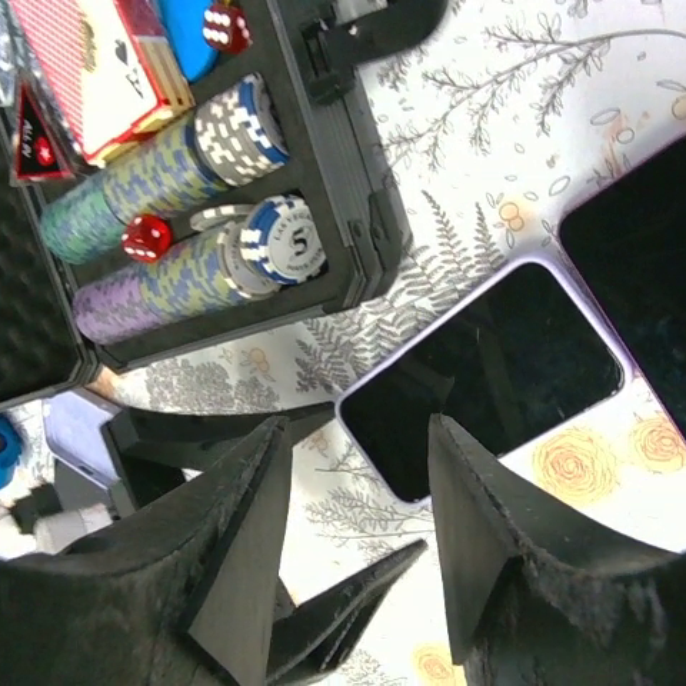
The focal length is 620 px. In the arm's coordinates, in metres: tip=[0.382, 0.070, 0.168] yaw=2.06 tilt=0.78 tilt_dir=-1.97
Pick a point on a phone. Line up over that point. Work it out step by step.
Phone: at (518, 360)
Spot straight below the gripper: (545, 303)
Offset right in the picture: about -0.009 m
Offset up in the picture: about -0.028 m
Picture right, in the arm's axes = (cos(yaw), sin(yaw)) = (cos(2.06), sin(2.06)) = (-0.470, 0.883)
Picture up, in the arm's axes = (-sin(yaw), cos(yaw)) = (-0.883, -0.470)
Move = offset right * picture right + offset up * picture up = -0.009 * (-0.470, 0.883) + (-0.028) * (-0.883, -0.470) = (0.029, 0.005) m
New position = tip + move = (0.382, 0.070) + (0.029, 0.005) = (0.411, 0.075) m
Length of the move = sqrt(0.029^2 + 0.005^2) = 0.029 m
Lined up before moving (within 0.02 m)? 0.029 >= 0.02, so no
